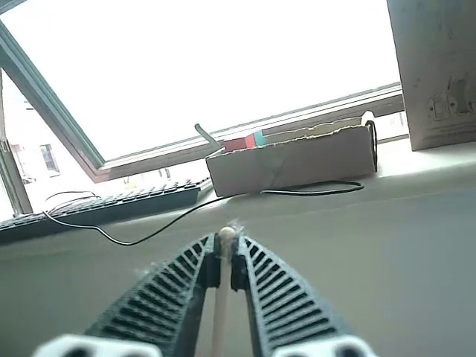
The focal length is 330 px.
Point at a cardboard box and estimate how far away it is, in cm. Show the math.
Location: (339, 154)
Opposite edges: (211, 177), (373, 148)
Size in the image = √((373 − 211)² + (177 − 148)²) = 165 px
Real size ≈ 18.1 cm
Distance from the camera = focal length × real size ÷ size in the image = 330 × 18.1 ÷ 165 = 36.2 cm
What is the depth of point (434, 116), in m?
0.380
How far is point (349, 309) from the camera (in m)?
0.412
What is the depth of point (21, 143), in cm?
75.6
